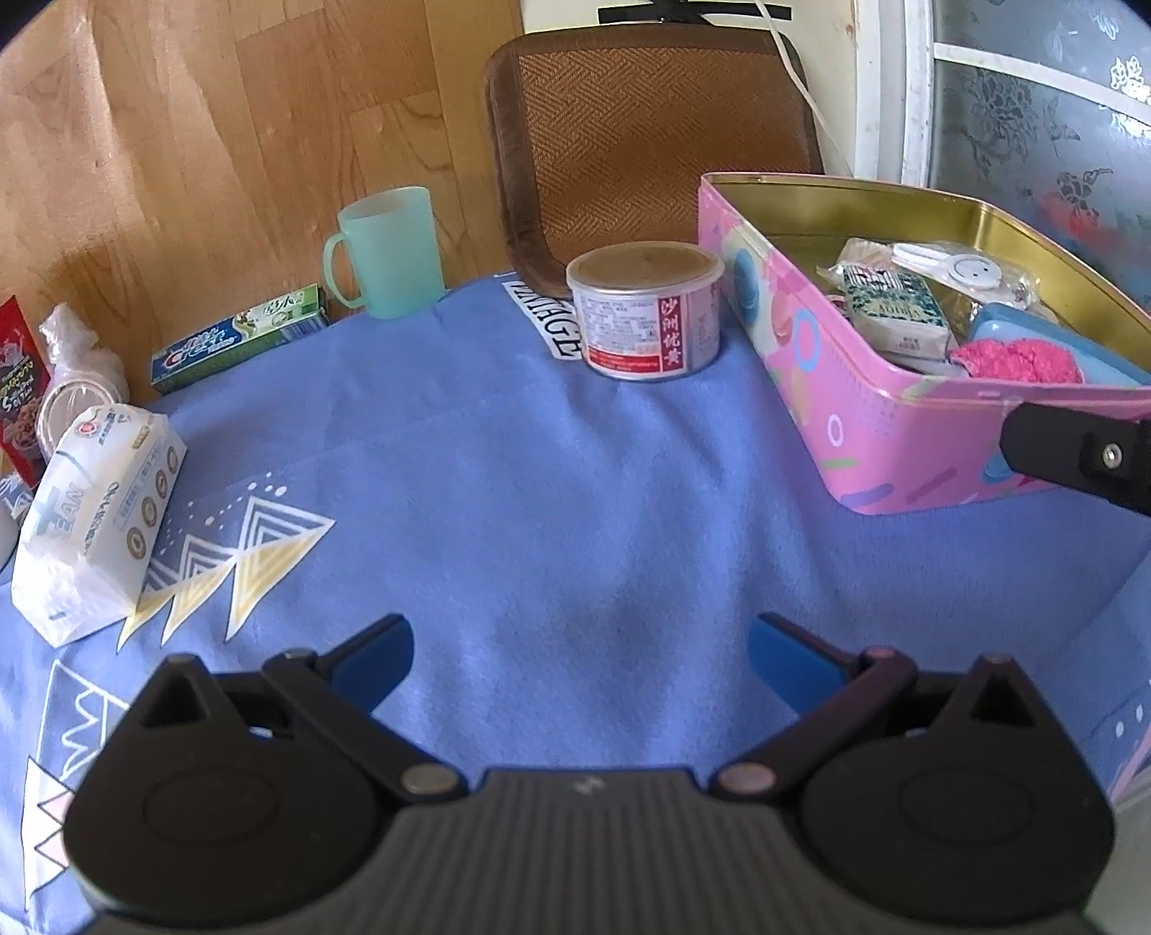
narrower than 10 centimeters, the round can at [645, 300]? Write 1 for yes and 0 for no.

1

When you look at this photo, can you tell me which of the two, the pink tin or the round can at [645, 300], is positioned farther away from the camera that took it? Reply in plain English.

The round can is further.

